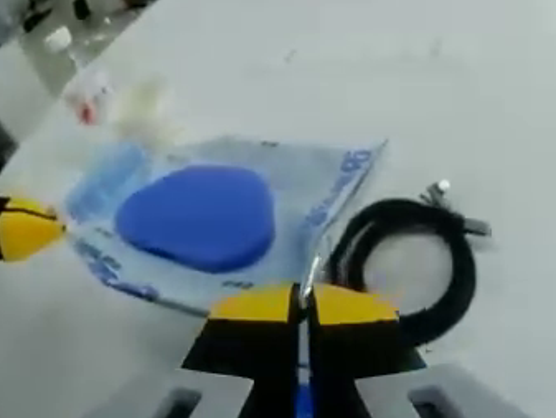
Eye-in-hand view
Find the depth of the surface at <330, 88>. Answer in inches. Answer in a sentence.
The distance from the camera to the surface at <330, 88> is 14.9 in.

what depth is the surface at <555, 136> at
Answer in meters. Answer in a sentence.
The camera sees the surface at <555, 136> at a depth of 0.252 m.

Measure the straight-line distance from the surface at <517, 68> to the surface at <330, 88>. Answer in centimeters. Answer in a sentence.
From the surface at <517, 68> to the surface at <330, 88> it is 22.7 cm.

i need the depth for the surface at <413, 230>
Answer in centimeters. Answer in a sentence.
From the viewpoint of this photo, the surface at <413, 230> is 25.6 cm away.

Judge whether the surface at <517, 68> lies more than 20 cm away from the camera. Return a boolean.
True

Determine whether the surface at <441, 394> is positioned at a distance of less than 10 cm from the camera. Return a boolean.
True

